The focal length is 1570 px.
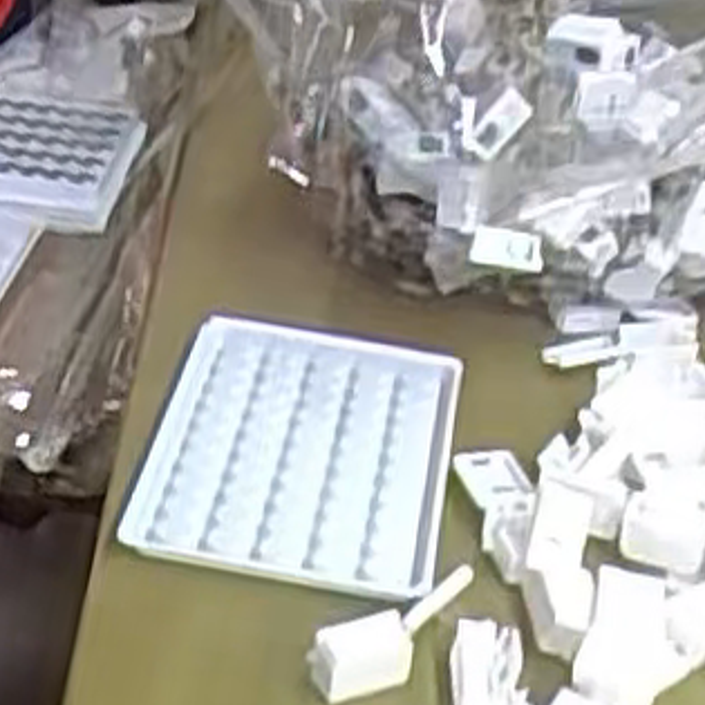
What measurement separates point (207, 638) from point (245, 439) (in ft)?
0.46

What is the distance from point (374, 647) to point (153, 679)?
6.1cm

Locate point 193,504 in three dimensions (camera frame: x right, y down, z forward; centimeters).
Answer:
(-6.0, 5.7, 58.9)

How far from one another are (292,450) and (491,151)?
12.8cm

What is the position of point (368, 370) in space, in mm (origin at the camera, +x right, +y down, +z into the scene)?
(5, 6, 552)

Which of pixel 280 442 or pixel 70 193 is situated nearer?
pixel 280 442

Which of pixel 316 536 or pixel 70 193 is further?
pixel 70 193

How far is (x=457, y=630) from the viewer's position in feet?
1.45

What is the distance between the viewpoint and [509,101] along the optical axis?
1.749 feet

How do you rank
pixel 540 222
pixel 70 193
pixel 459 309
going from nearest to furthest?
pixel 540 222, pixel 459 309, pixel 70 193

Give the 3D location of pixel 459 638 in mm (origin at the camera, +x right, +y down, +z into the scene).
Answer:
(30, 80, 439)

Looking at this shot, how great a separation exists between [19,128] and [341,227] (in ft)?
0.76

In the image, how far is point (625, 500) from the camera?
48.8 centimetres

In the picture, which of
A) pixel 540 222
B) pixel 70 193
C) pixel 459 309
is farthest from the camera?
pixel 70 193

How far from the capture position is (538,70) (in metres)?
0.58

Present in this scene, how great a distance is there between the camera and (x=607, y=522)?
488 millimetres

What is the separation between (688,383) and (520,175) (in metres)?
0.09

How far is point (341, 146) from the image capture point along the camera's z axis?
0.57m

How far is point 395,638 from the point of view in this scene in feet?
1.41

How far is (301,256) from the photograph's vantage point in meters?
0.63

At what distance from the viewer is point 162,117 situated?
741 mm

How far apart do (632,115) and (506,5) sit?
0.10 m
